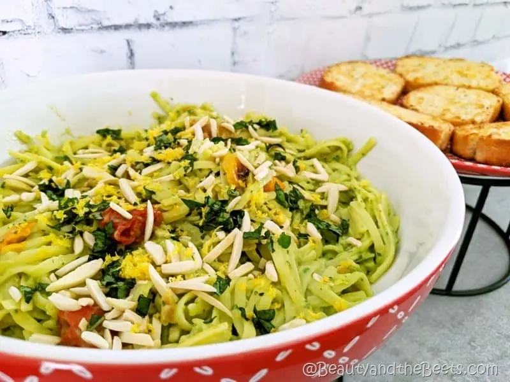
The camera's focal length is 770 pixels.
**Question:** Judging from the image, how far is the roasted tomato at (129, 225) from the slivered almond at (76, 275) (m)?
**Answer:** Somewhere around 0.032 m.

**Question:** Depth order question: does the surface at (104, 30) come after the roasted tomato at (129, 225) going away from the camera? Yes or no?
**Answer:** Yes.

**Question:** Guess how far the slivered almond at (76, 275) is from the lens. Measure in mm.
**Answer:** Roughly 310 mm from the viewpoint.

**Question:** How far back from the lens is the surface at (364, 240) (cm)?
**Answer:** Roughly 34.7 cm from the viewpoint.

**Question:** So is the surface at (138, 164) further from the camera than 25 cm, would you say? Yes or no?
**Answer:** Yes.

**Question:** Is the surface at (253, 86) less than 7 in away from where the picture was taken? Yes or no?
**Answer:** No.

